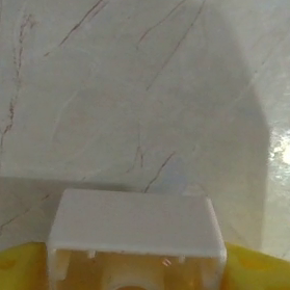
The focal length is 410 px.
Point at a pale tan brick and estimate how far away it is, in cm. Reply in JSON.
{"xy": [134, 270], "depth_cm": 7.5}
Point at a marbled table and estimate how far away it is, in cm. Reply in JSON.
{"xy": [108, 16], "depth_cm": 8.1}
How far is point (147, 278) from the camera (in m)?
0.07
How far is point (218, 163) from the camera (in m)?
0.09
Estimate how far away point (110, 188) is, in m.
0.09
